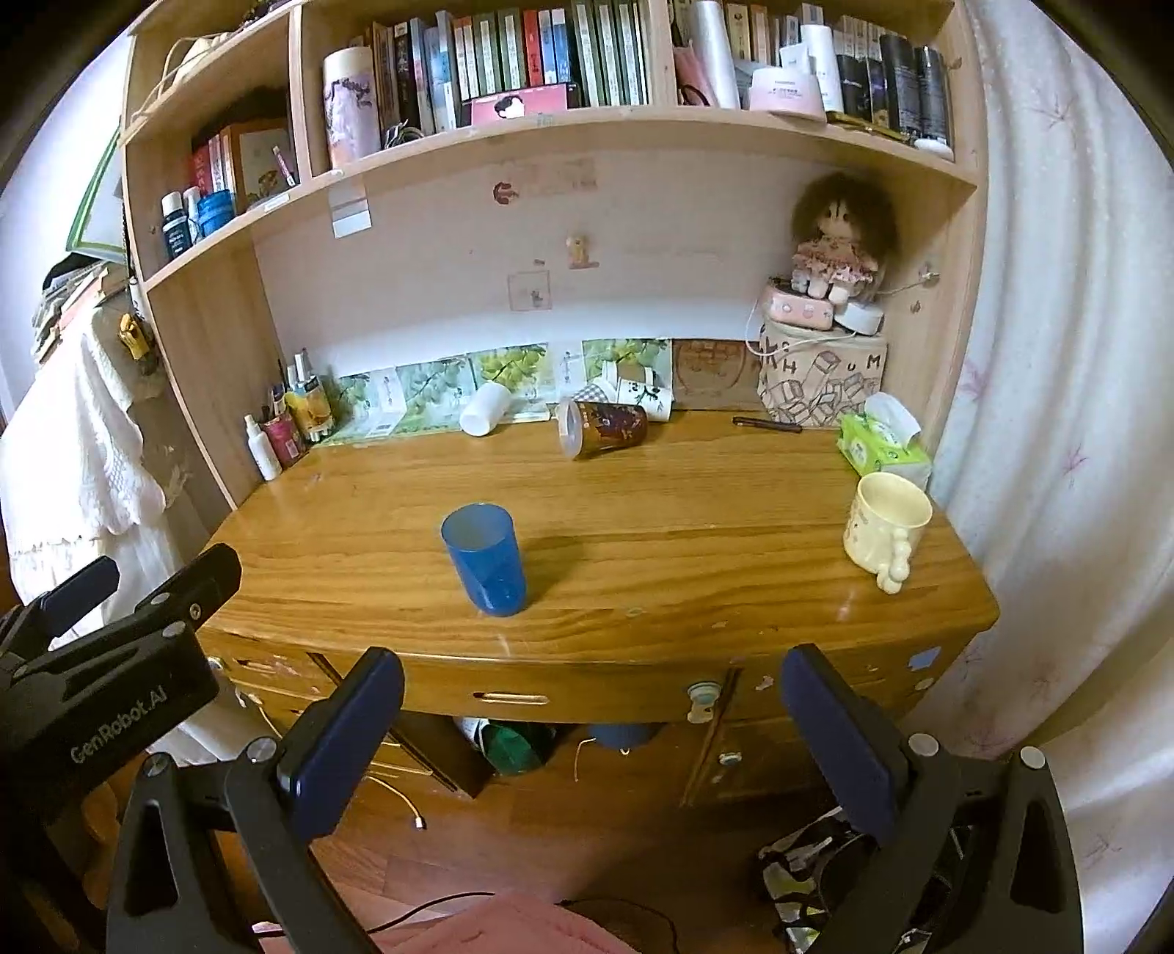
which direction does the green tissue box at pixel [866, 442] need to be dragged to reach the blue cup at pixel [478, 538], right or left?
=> left
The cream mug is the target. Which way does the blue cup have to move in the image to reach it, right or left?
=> right
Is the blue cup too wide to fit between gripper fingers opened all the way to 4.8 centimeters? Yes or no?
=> yes
